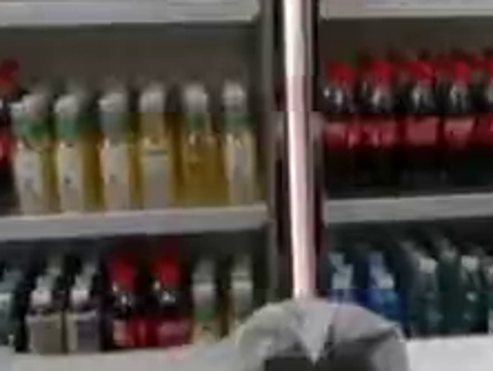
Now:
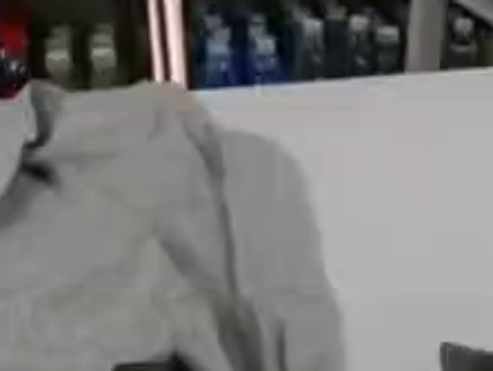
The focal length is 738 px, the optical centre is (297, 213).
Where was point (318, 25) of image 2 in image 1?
[432, 264]
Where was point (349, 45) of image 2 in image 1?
[461, 283]
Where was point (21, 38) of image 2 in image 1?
[174, 272]
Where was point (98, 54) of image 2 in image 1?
[238, 287]
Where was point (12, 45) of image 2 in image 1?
[166, 278]
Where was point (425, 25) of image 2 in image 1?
out of view
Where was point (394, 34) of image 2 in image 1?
out of view
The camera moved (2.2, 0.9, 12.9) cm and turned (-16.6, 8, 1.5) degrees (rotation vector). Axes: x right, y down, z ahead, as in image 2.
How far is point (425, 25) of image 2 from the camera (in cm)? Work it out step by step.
Match in image 1: out of view, so can't triangulate
Estimated depth ≈ 106.6 cm
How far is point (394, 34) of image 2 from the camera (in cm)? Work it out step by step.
Match in image 1: out of view, so can't triangulate
Estimated depth ≈ 127.2 cm
